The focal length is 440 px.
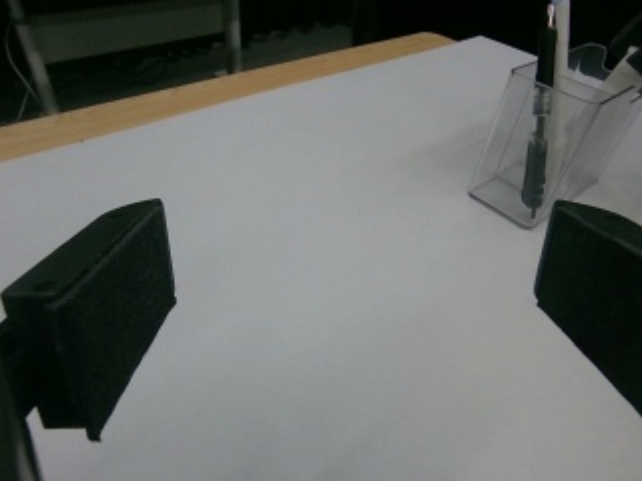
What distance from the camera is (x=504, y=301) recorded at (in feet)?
0.902

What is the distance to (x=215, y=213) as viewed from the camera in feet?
1.049

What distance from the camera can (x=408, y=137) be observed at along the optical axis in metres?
0.425

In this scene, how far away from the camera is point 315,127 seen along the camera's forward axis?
1.396 feet

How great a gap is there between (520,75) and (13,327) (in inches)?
12.12

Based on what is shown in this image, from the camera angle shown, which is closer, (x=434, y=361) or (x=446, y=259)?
(x=434, y=361)

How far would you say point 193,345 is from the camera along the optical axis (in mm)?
235

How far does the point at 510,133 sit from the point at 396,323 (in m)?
0.161

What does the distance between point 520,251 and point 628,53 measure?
173mm

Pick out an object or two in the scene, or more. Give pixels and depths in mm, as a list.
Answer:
- white pen (630, 65): 313 mm

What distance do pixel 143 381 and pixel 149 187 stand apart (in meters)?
0.168

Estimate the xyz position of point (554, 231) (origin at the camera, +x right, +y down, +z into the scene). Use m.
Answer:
(0.049, -0.002, 0.091)

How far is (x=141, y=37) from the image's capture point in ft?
5.391

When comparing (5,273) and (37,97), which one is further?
(37,97)

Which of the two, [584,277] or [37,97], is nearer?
[584,277]

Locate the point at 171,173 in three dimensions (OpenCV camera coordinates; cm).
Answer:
(-12.1, -5.4, 35.2)

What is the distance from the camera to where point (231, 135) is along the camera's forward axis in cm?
40.3

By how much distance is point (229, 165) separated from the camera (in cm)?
36.6
